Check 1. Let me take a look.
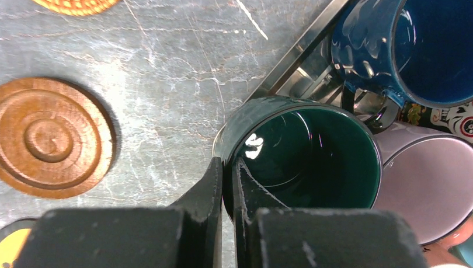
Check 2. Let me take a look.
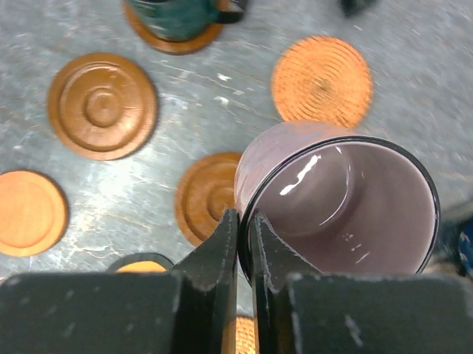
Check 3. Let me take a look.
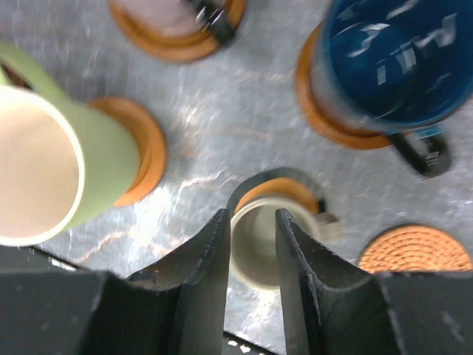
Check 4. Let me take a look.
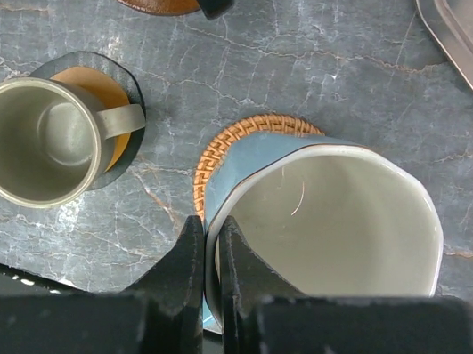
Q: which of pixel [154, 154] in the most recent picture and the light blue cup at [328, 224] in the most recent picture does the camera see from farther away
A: Pixel [154, 154] in the most recent picture.
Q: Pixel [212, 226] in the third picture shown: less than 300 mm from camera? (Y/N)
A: Y.
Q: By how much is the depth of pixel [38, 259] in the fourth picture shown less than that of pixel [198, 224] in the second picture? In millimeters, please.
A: 75 mm.
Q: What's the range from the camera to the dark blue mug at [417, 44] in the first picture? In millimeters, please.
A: About 222 mm.
